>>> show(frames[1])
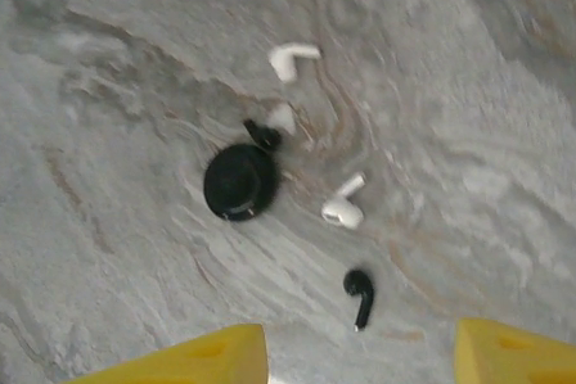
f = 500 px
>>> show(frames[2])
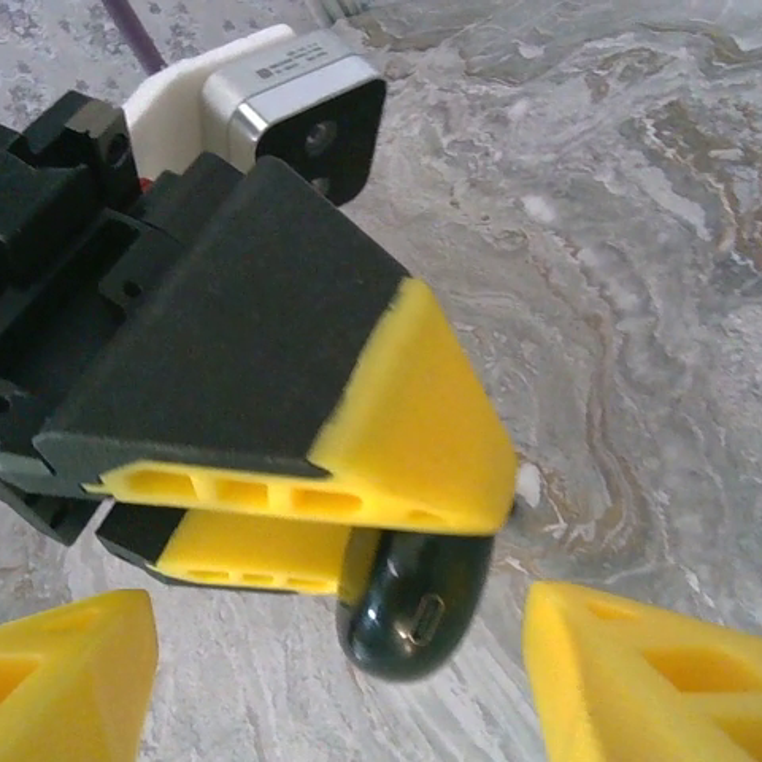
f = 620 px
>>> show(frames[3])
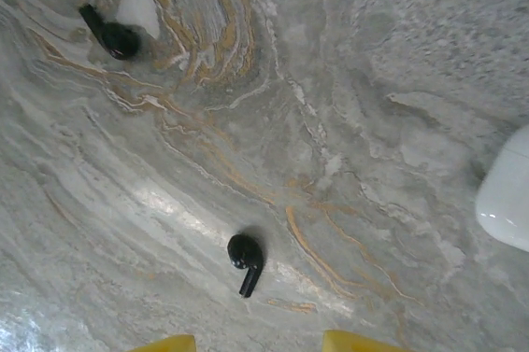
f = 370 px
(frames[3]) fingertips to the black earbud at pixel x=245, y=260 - 7.4 cm
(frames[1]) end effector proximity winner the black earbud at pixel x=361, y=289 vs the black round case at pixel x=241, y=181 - the black earbud
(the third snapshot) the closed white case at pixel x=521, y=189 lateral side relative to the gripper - right
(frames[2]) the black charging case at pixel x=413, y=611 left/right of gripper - right
